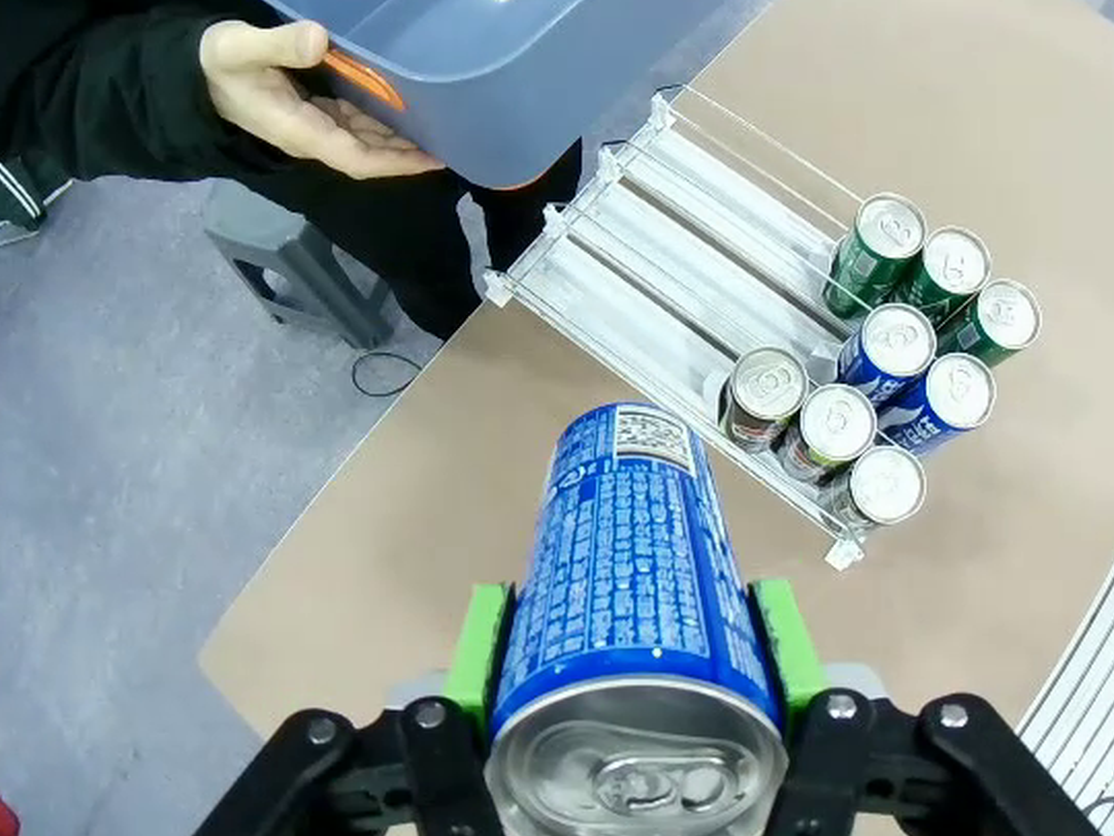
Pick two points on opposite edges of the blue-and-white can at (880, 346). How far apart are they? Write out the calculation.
Actual size ≈ 5.0 cm
Endpoints: (860, 326), (913, 379)
Apparent size = √((913 − 860)² + (379 − 326)²) = 75 px
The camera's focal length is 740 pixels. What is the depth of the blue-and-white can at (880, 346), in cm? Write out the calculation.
Depth = focal length × actual size / apparent size = 740 × 5.0 / 75 = 49.3 cm
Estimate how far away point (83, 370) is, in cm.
156.2
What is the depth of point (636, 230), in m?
0.648
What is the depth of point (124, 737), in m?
1.312
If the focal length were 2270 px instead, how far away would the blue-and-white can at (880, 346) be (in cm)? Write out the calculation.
Depth = focal length × actual size / apparent size = 2270 × 5.0 / 75 = 151.3 cm
